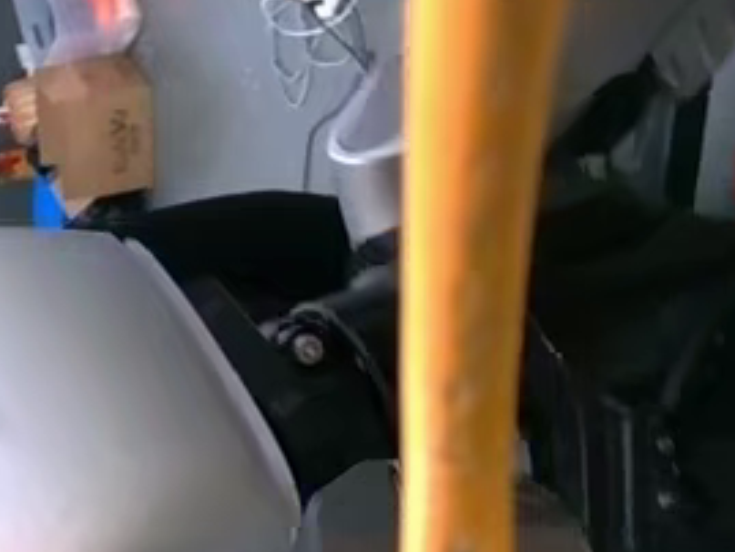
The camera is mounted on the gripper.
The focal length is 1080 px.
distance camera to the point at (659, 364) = 0.279 metres
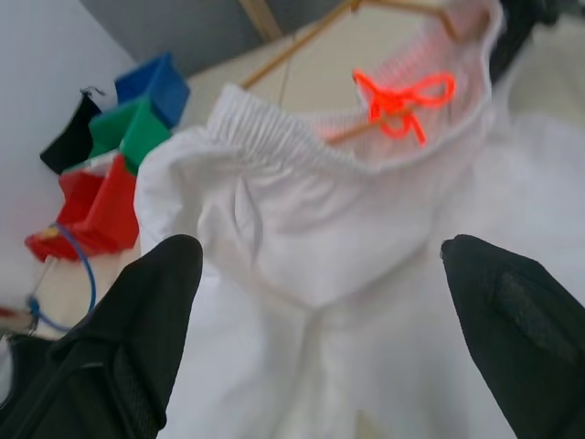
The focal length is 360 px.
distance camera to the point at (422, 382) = 0.231 metres
